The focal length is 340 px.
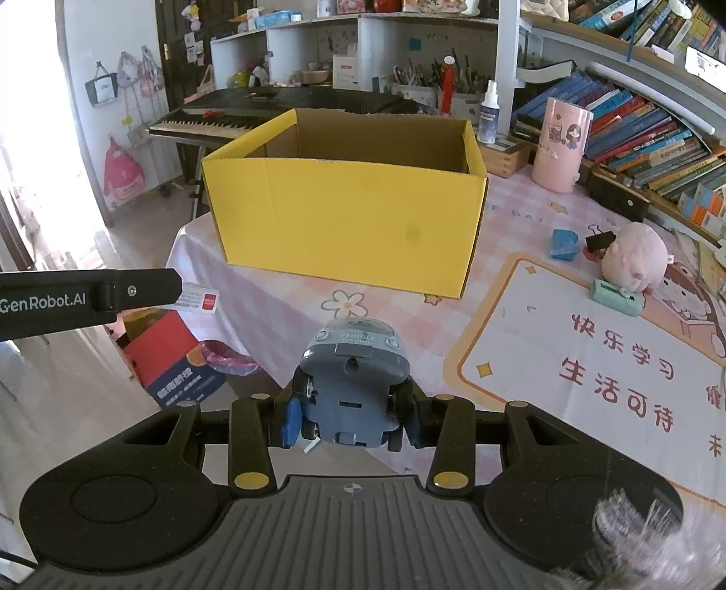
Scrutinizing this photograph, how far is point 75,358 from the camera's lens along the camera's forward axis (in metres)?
1.173

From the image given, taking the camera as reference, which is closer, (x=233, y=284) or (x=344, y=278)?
(x=344, y=278)

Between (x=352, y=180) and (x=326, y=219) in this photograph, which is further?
(x=326, y=219)

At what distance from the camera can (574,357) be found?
9.66 inches

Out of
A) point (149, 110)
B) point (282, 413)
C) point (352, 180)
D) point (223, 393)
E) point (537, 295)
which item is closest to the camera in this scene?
point (282, 413)

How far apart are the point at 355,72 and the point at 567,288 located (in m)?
0.856

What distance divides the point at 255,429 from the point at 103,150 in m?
2.613

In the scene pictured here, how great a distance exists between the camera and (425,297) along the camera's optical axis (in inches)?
11.93

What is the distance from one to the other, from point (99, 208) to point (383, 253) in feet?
8.380

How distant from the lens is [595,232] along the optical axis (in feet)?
1.325

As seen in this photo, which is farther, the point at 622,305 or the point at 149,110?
the point at 149,110

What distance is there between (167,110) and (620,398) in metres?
2.794

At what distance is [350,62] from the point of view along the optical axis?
0.813 m

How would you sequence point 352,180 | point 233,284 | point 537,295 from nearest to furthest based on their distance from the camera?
point 352,180, point 537,295, point 233,284

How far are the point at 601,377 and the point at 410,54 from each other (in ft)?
3.484

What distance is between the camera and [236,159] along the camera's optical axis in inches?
10.04

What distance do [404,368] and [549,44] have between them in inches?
38.67

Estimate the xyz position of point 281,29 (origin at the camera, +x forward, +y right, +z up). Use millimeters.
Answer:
(874, -241, 942)

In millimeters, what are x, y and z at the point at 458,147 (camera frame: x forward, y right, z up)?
(388, 137, 198)

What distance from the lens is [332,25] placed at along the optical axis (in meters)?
0.913

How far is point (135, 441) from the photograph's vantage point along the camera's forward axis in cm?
6.5

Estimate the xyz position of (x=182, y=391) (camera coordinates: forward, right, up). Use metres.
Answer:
(0.956, -0.536, -0.284)

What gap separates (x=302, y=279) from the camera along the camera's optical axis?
322 millimetres
